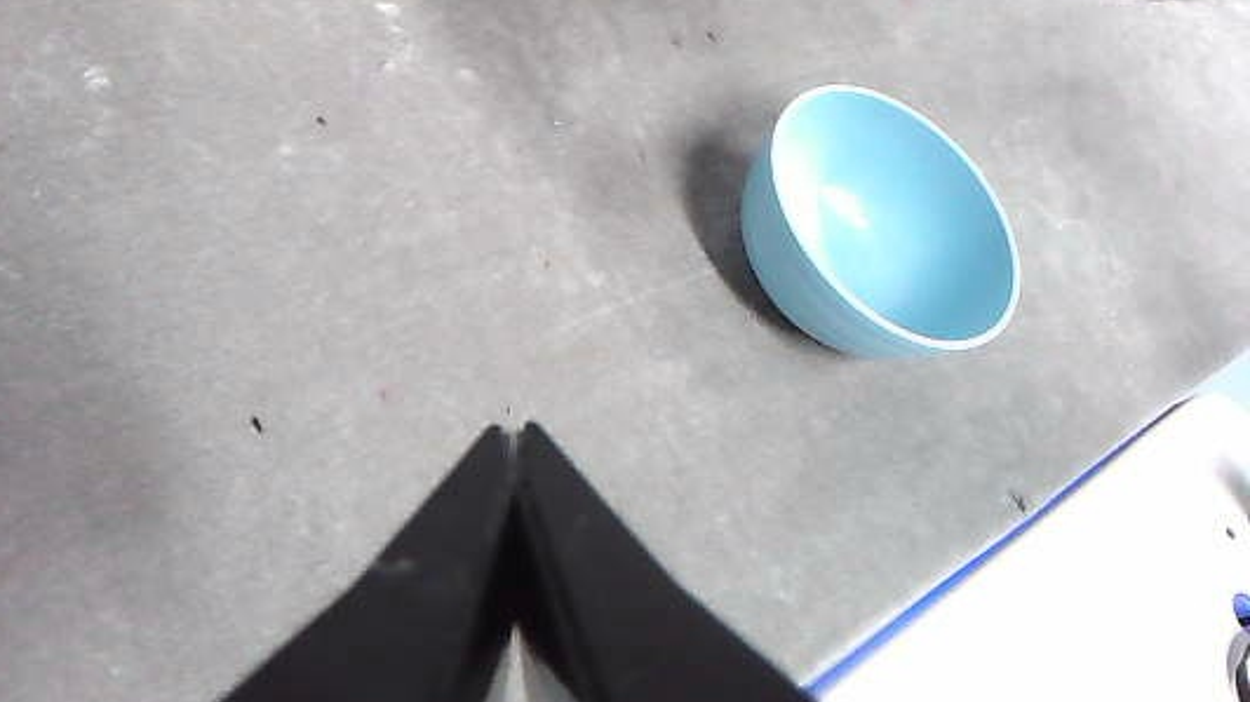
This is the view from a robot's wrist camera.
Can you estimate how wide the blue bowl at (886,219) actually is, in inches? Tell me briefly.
The blue bowl at (886,219) measures 4.6 in across.
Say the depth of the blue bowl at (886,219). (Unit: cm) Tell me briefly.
The blue bowl at (886,219) is at a depth of 49.1 cm.
